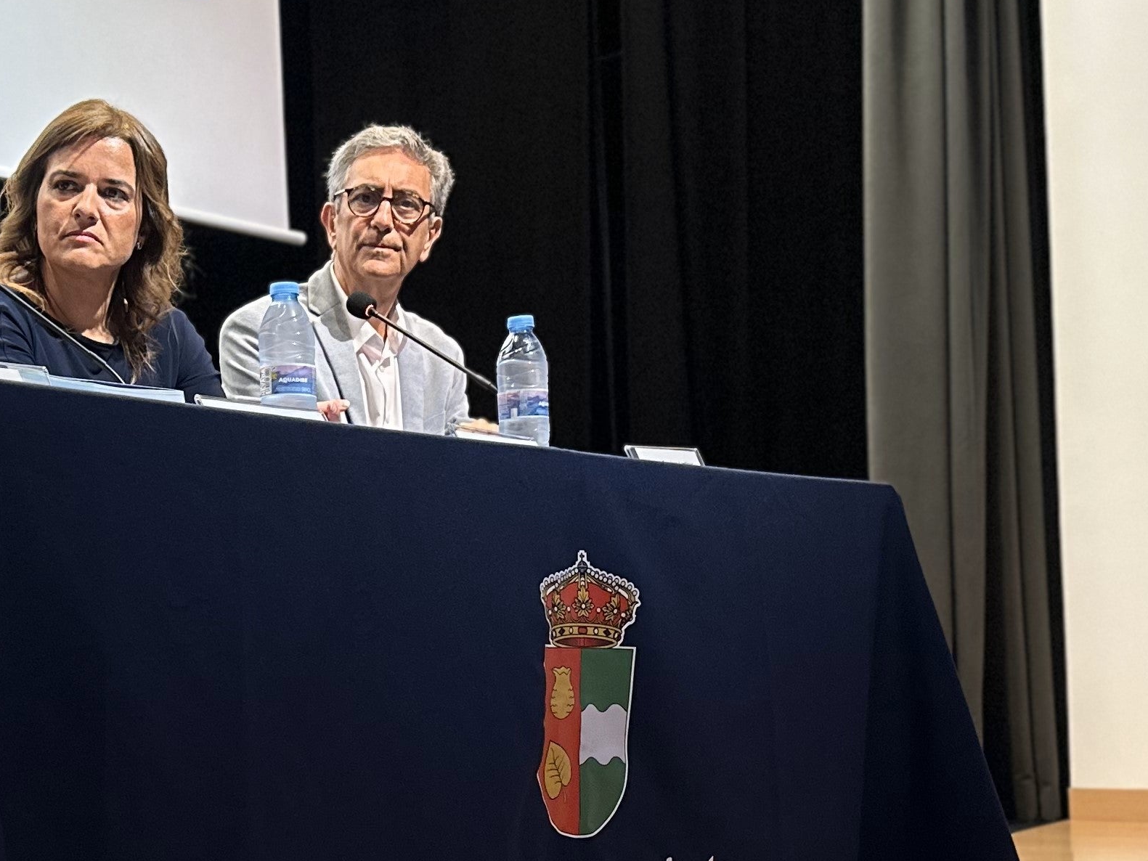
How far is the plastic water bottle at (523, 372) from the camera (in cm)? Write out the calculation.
Edges: (520, 313), (525, 442)
True size ≈ 14.7 cm
Size in the image = √((525 − 520)² + (442 − 313)²) = 129 px
Focal length ≈ 1980 px
Distance = focal length × true size / size in the image = 1980 × 14.7 / 129 = 225.6 cm
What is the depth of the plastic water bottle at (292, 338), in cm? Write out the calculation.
Edges: (281, 281), (291, 409)
True size ≈ 13.6 cm
Size in the image = √((291 − 281)² + (409 − 281)²) = 128 px
Distance = focal length × true size / size in the image = 1980 × 13.6 / 128 = 210.4 cm
